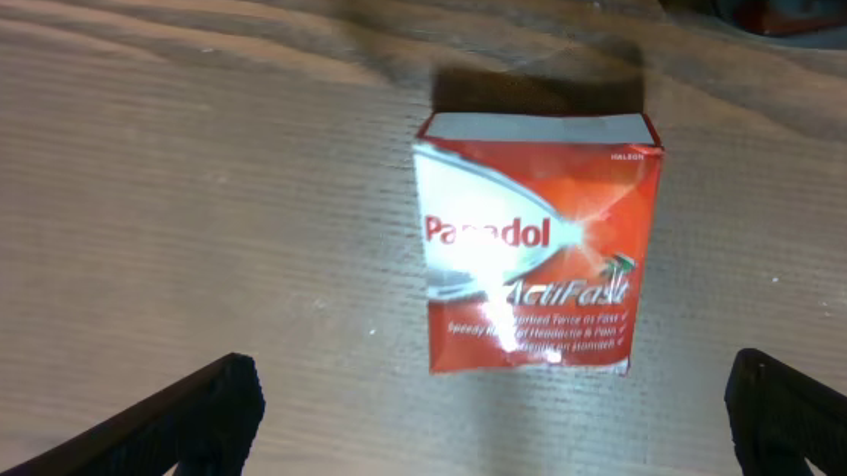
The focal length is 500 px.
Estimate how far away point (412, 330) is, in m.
0.203
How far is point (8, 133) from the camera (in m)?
0.178
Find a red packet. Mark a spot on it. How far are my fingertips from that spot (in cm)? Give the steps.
Where the fingertips would meet: at (476, 377), depth: about 9.5 cm
Red packet: at (536, 184), depth: about 13.9 cm
Forward = object depth - fingertip depth = 13.9 - 9.5 = 4.4 cm
Right of the fingertips: about 1.6 cm
Down from the fingertips: about -3.9 cm
Distance = sqrt(forward^2 + right^2 + down^2) = sqrt(4.4^2 + 1.6^2 + (-3.9)^2) = 6.1 cm
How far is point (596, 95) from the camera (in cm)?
16.1
